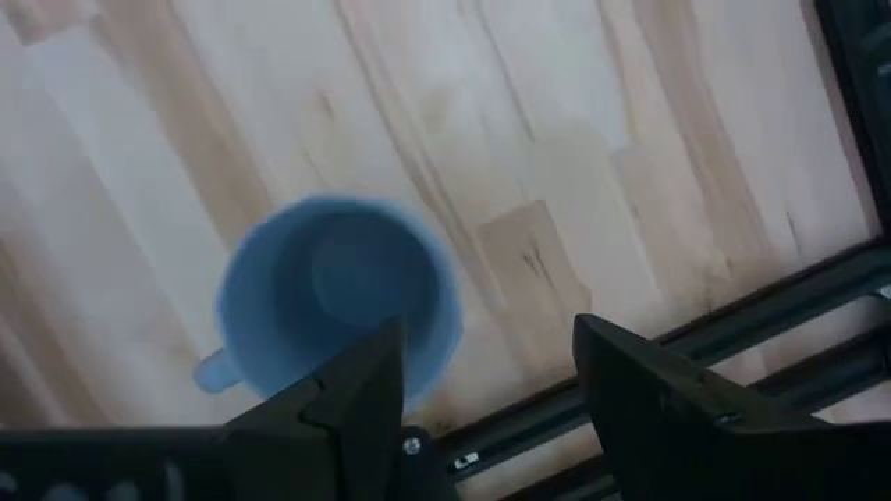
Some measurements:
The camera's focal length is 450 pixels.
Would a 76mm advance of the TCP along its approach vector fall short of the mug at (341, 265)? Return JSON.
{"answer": true}

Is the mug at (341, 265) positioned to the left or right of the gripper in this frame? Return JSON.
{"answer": "left"}

